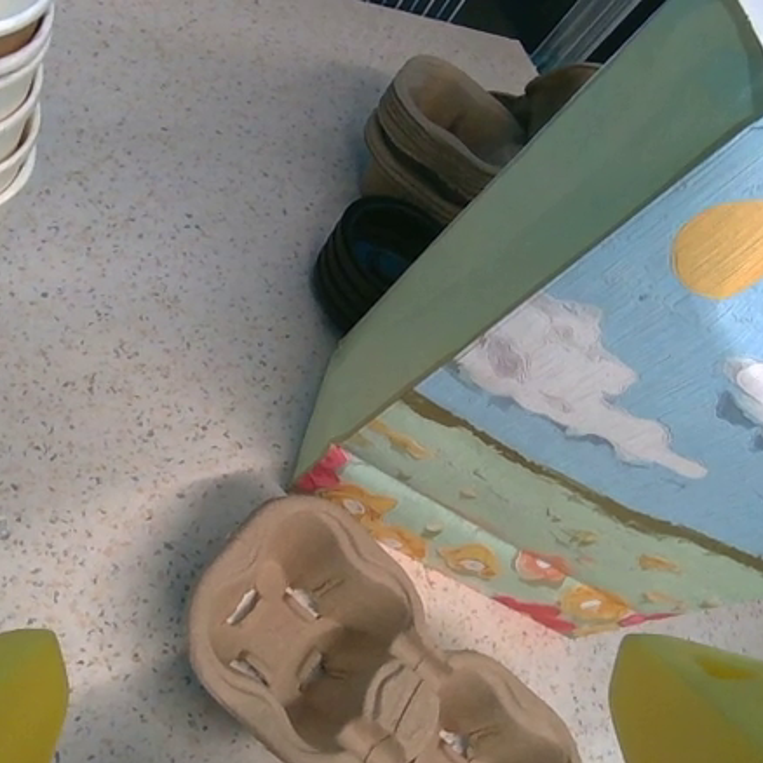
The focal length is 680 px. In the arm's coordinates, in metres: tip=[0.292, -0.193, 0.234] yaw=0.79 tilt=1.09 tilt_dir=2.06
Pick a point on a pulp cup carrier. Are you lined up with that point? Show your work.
Pulp cup carrier: pixel (380, 671)
Spot straight below the gripper: (51, 759)
Offset right in the picture ≈ 0.127 m
Offset up in the picture ≈ 0.040 m
Picture right, in the arm's axes = (cos(yaw), sin(yaw)) = (cos(0.79), sin(0.79)) = (0.704, 0.710)
Picture up, in the arm's axes = (-sin(yaw), cos(yaw)) = (-0.710, 0.704)
Move = offset right × picture right + offset up × picture up = 0.127 × (0.704, 0.710) + 0.040 × (-0.710, 0.704) = (0.061, 0.118) m
New position = tip + move = (0.292, -0.193) + (0.061, 0.118) = (0.353, -0.075) m
Length of the move = √(0.061² + 0.118²) = 0.133 m
Lined up (within 0.02 m)? 0.133 ≥ 0.02, so no
